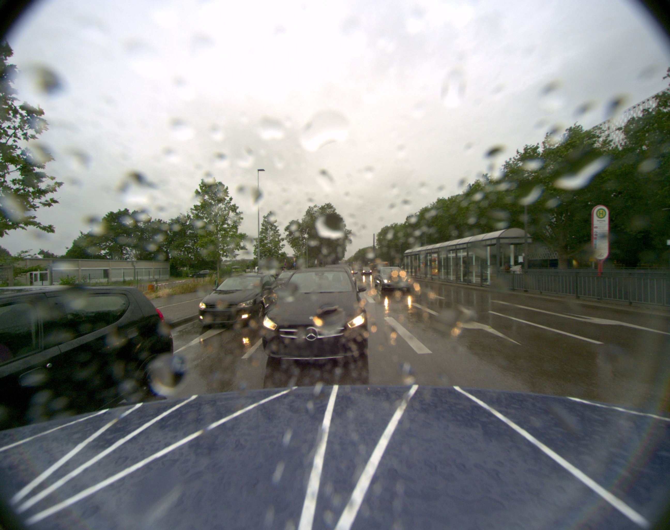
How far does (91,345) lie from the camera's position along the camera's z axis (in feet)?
8.62

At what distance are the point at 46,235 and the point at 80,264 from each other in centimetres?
4074

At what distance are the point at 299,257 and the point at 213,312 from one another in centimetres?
4504

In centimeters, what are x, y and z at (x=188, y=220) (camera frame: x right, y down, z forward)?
(-3683, -1171, 5849)

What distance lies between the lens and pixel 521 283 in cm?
1056

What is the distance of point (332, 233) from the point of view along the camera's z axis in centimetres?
5661

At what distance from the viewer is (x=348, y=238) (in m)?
63.7

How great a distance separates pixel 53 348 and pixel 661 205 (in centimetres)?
3863

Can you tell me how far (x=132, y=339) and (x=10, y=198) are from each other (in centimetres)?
895

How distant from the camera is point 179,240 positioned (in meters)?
53.3

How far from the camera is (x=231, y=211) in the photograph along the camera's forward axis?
64.9ft

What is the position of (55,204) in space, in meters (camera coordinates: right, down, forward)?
(-9.40, -2.09, 7.87)

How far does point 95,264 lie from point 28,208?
140 feet

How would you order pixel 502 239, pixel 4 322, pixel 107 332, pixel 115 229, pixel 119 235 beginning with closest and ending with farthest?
pixel 4 322, pixel 107 332, pixel 502 239, pixel 115 229, pixel 119 235

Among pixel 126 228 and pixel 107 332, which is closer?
pixel 107 332

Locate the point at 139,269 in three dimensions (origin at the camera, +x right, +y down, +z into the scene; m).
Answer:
(-39.27, 0.31, 46.99)

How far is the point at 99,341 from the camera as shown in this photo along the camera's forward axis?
2.65 m

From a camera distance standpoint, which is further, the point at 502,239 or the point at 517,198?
the point at 517,198

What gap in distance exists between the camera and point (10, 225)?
7447mm

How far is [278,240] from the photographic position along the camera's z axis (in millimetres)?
32235

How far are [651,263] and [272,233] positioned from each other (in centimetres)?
5566

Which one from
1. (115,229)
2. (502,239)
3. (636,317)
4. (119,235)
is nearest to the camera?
(636,317)

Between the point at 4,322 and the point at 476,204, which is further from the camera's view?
the point at 476,204
